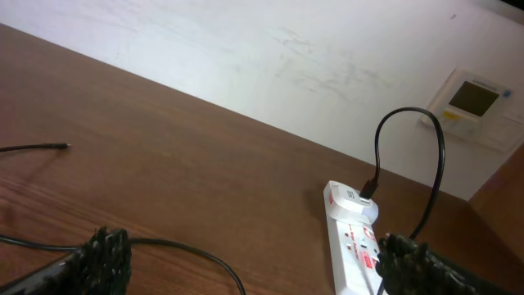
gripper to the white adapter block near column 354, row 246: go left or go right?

right

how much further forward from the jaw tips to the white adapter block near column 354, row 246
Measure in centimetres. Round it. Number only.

18

